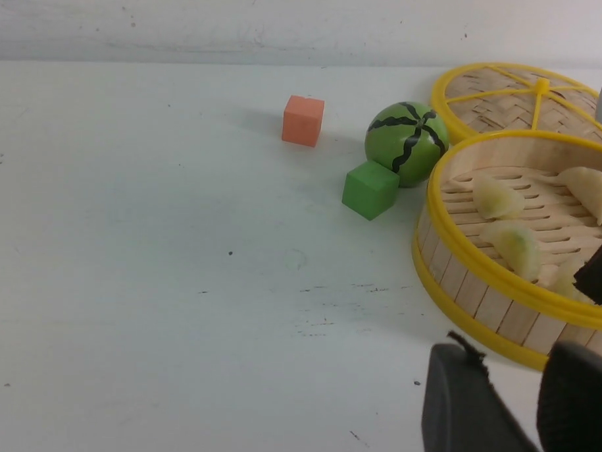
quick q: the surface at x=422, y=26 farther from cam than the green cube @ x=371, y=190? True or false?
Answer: True.
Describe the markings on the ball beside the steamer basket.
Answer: It has dark, jagged stripes like those on a watermelon.
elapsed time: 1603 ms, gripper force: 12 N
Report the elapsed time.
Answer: 1603 ms
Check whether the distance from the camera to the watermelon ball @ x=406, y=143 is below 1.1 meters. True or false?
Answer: True.
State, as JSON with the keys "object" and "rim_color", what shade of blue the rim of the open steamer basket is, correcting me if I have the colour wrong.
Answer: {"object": "open steamer basket", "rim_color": "yellow, not blue"}
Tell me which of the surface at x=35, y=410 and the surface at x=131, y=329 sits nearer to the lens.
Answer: The surface at x=35, y=410.
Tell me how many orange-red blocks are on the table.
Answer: There is one orange-red block on the table.
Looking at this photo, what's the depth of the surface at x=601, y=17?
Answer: 0.795 meters.
